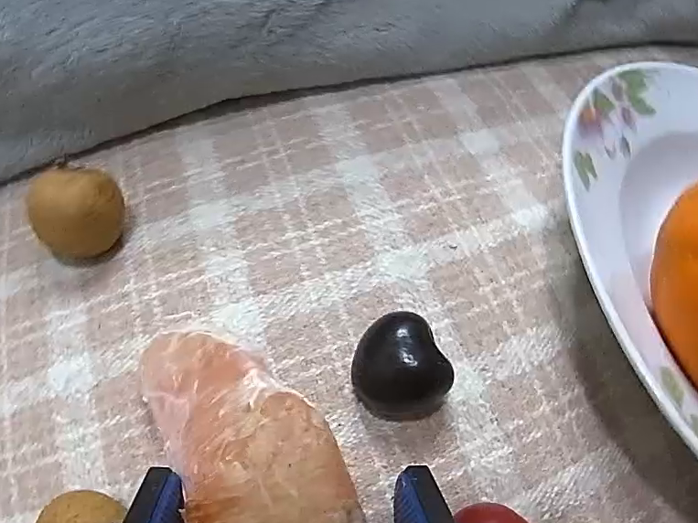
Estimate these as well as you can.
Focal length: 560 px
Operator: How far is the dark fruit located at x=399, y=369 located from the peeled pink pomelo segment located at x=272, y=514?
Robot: Just about 0.045 meters.
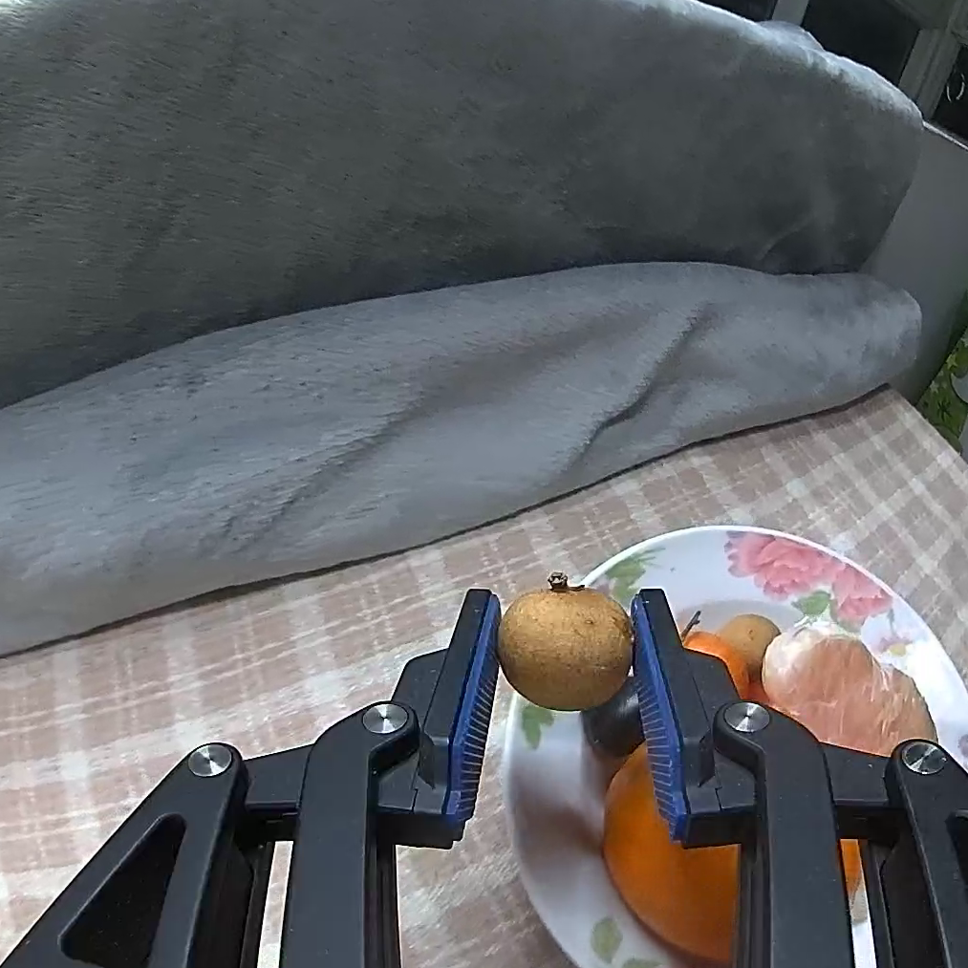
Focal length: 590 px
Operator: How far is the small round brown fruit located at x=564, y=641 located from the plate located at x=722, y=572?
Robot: Just about 0.116 meters.
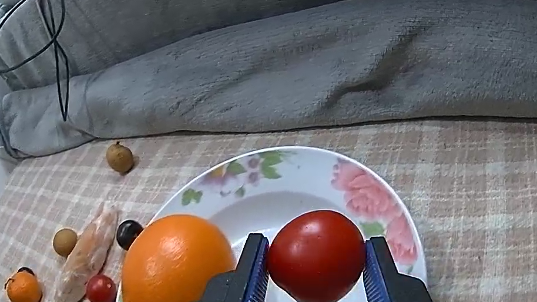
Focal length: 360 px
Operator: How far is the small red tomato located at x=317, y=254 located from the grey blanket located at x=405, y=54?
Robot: Just about 0.168 meters.
